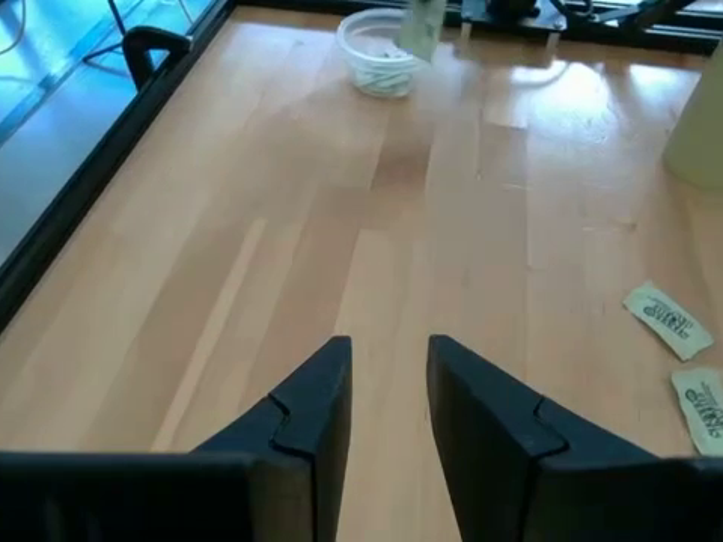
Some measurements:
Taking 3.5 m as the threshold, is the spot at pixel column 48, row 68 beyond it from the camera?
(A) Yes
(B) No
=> B
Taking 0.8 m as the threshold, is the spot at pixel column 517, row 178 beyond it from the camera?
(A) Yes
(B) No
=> B
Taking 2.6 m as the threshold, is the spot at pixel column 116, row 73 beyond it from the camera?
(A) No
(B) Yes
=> A
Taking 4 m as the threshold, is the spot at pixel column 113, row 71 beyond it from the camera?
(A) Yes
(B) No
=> B
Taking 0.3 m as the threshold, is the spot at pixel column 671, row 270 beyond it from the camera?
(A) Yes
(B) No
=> A
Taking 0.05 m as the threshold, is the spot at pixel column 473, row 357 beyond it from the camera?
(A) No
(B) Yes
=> B
